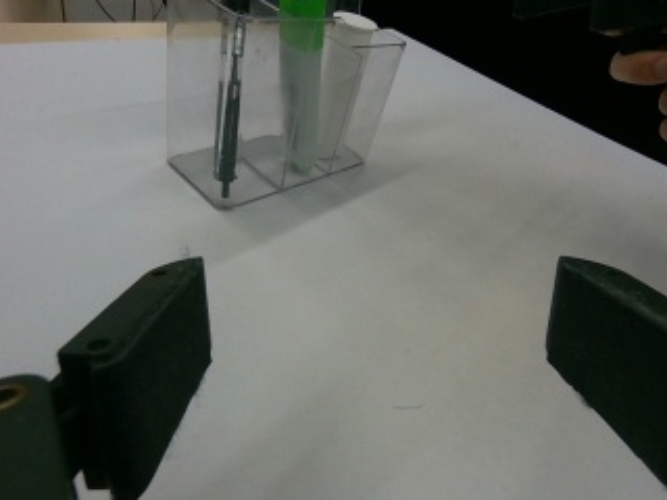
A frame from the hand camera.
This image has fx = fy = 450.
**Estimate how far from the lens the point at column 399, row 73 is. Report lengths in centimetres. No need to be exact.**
51

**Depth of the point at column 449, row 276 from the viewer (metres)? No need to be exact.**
0.25

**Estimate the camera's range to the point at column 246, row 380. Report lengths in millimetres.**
176

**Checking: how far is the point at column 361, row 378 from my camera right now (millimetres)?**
189

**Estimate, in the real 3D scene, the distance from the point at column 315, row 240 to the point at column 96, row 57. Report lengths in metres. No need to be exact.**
0.25

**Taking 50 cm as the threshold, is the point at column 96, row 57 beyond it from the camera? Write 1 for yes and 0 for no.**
0

